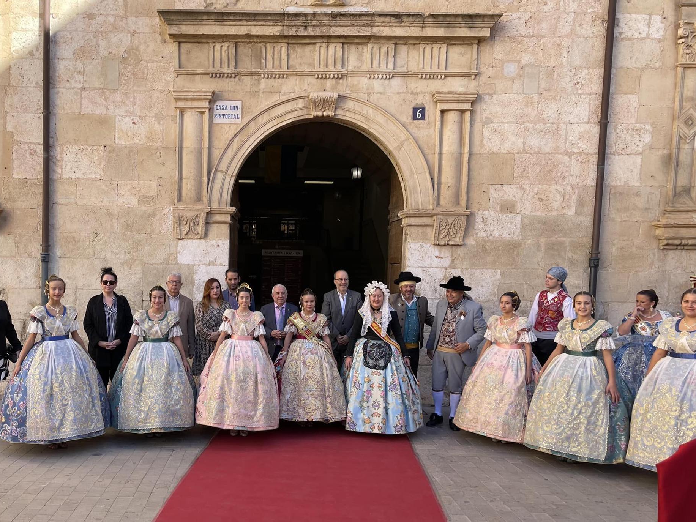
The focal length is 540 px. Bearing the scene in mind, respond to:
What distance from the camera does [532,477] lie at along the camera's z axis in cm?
476

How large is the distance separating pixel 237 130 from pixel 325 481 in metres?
4.70

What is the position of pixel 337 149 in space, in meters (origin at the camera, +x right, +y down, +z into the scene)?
(-0.19, -1.98, 9.62)

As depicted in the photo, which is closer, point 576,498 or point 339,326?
point 576,498

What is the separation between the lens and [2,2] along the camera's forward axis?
7225 millimetres

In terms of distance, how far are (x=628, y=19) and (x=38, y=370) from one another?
817cm

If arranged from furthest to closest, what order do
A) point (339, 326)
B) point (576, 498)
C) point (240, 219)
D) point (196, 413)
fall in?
point (240, 219), point (339, 326), point (196, 413), point (576, 498)

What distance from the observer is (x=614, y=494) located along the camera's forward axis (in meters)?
4.46

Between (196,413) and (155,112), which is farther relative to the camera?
(155,112)

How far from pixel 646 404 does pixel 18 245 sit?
759cm

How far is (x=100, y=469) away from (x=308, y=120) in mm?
4889

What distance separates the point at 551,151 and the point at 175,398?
5662mm

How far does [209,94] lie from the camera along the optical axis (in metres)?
7.15

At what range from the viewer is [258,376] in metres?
5.31

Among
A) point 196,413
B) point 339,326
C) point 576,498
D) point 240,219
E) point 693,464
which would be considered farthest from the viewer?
point 240,219

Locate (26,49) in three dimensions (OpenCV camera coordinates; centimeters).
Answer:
(-430, -282, 723)

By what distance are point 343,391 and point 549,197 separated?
395 cm

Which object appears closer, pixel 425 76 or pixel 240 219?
pixel 425 76

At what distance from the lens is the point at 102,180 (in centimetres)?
728

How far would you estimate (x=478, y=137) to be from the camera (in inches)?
290

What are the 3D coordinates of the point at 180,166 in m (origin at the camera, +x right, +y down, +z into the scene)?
(-2.23, -1.27, 7.24)

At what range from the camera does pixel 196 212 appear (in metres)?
7.22

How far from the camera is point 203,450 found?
5.14 metres
